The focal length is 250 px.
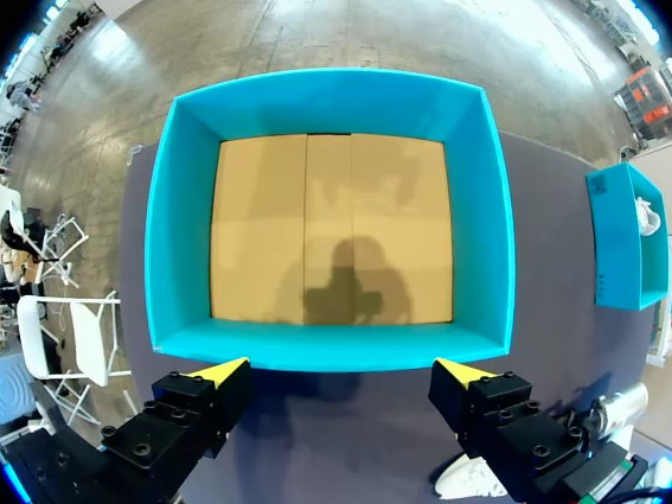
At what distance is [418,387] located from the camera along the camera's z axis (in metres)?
0.328

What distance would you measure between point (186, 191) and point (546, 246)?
581 mm

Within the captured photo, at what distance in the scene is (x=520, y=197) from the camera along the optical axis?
34.4cm

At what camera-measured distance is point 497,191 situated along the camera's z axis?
216 millimetres

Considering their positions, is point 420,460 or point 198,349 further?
point 420,460

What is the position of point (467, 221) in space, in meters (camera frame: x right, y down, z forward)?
(0.168, -0.042, 0.290)

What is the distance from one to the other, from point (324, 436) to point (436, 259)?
1.090 feet

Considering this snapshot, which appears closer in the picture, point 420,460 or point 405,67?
point 420,460

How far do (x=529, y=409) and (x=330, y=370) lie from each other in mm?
172

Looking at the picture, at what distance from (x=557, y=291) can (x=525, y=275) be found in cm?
10.2

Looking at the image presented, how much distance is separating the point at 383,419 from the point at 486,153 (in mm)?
397

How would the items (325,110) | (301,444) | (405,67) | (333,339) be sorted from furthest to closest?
(405,67)
(301,444)
(325,110)
(333,339)

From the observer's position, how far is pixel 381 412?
32.6cm

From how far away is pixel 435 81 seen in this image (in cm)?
21.8

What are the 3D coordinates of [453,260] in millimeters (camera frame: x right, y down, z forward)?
(169, 10, 335)

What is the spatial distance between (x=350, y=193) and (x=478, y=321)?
0.782 ft

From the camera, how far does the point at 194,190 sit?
0.299 m

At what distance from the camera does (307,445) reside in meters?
0.324

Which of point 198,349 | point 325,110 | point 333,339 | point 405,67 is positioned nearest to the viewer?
point 198,349

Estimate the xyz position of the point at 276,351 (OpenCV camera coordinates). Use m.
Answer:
(-0.058, 0.096, 0.224)

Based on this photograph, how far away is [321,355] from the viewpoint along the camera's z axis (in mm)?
219

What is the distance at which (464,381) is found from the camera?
7.5cm
